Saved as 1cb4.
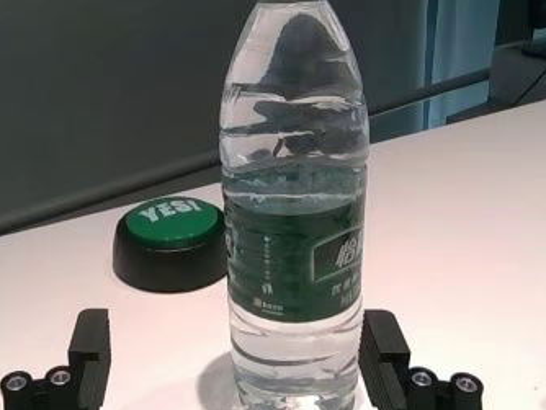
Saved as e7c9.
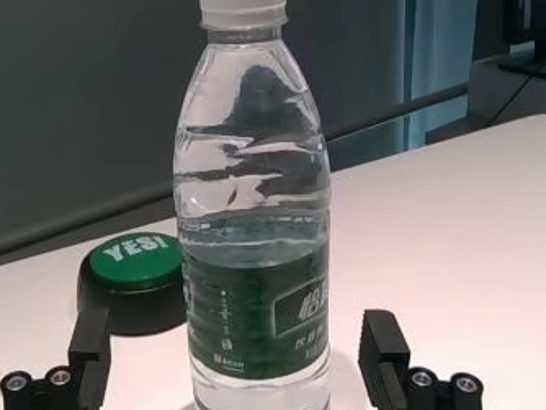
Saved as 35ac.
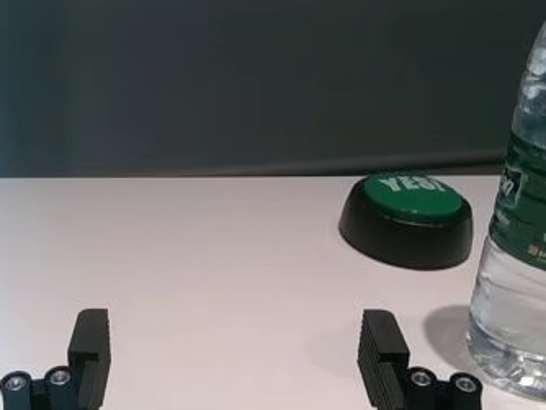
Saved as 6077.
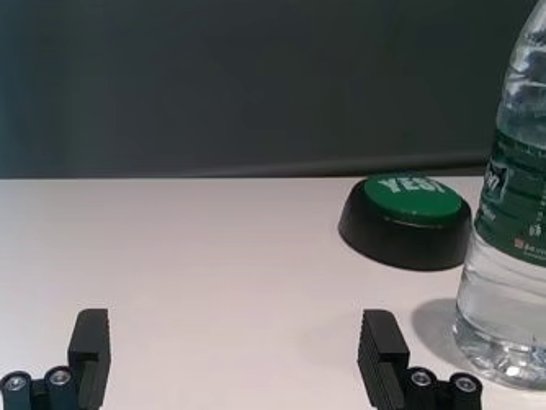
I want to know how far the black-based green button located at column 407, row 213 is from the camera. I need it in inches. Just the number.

16

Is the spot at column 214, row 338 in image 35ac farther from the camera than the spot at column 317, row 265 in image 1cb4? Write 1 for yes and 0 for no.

1

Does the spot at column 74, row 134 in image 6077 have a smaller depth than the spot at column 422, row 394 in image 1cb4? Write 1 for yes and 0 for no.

0

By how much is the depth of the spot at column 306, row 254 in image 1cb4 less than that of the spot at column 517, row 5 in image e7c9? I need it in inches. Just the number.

27

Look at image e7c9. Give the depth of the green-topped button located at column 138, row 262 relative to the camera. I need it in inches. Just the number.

16

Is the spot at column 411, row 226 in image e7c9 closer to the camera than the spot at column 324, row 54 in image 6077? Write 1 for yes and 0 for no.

1

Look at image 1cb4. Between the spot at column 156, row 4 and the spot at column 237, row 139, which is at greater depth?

spot at column 156, row 4

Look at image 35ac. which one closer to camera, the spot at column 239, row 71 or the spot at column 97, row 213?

spot at column 97, row 213

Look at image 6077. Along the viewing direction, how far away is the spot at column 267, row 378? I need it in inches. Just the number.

12

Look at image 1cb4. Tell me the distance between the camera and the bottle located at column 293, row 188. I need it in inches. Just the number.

10

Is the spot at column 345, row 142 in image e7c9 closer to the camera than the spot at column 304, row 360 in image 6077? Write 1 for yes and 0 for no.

0

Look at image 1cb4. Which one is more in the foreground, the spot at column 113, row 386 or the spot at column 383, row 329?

spot at column 383, row 329

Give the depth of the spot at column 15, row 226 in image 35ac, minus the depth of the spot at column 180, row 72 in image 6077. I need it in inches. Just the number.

-22

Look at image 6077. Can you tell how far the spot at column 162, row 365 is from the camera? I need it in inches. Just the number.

12

